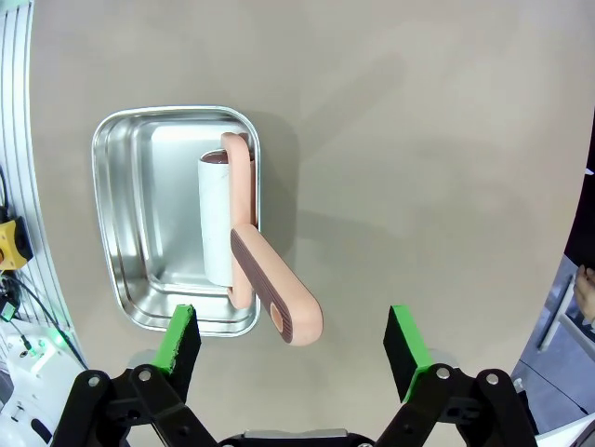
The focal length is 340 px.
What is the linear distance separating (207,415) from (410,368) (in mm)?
393

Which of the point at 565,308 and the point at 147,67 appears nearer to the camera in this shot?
the point at 147,67

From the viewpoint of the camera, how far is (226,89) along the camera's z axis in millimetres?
255

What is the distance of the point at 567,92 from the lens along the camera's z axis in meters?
0.25

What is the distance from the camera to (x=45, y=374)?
1.541ft

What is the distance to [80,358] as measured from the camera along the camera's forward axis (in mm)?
544

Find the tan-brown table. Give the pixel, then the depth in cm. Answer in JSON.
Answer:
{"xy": [418, 140], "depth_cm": 27.2}

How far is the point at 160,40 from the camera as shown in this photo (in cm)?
23.6

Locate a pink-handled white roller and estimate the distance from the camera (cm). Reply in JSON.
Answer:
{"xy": [244, 251], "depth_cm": 21.2}

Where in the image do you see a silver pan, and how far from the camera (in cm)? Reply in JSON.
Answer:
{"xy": [139, 234], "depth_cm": 29.0}

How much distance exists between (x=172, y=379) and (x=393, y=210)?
0.24m

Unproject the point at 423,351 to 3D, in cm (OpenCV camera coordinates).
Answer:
(4.4, 4.3, 10.7)

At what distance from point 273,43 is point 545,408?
2.43 m

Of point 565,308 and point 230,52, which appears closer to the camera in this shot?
point 230,52

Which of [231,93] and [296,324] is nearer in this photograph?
[296,324]

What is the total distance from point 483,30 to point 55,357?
82.6 cm

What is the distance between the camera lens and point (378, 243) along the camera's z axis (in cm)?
30.7

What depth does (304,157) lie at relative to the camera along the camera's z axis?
0.28 m

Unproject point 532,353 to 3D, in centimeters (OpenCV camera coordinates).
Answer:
(119.7, 63.8, 135.2)

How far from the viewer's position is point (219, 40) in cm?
23.9
